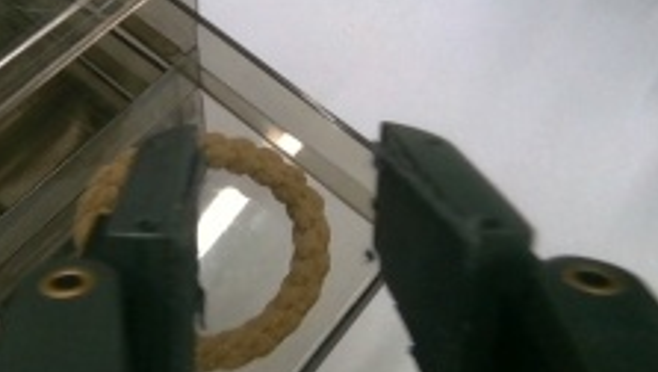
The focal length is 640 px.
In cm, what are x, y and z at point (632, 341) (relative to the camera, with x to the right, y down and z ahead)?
(2.8, 1.4, 6.6)

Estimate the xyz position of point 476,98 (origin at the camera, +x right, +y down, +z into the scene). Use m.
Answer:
(0.056, -0.035, 0.261)

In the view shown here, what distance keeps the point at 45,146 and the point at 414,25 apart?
0.158 m

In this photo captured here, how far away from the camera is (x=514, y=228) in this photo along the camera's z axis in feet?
0.256

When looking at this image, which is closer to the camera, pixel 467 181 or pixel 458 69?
pixel 467 181

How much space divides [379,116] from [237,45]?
0.121m

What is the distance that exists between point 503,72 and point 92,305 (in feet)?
0.759

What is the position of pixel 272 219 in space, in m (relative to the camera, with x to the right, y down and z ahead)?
(-0.020, 0.012, 0.225)

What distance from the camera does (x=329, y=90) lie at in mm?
253

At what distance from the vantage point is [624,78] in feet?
0.907

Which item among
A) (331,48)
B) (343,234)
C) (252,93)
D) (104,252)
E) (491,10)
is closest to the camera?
(104,252)

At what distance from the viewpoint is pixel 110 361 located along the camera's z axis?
59mm

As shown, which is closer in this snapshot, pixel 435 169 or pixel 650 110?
pixel 435 169

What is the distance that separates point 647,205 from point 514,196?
1.87 inches

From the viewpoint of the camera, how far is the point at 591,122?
26.4 cm

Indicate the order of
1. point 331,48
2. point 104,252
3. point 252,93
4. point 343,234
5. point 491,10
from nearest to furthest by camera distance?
point 104,252, point 252,93, point 343,234, point 331,48, point 491,10

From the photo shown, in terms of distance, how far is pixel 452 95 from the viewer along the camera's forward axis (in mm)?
260

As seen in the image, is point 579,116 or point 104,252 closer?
point 104,252

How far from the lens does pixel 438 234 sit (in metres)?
0.083

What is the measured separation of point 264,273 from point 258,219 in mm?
19

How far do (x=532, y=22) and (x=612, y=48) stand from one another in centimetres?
3.3

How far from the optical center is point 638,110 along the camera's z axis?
0.886 feet

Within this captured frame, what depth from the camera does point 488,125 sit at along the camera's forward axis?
256 mm
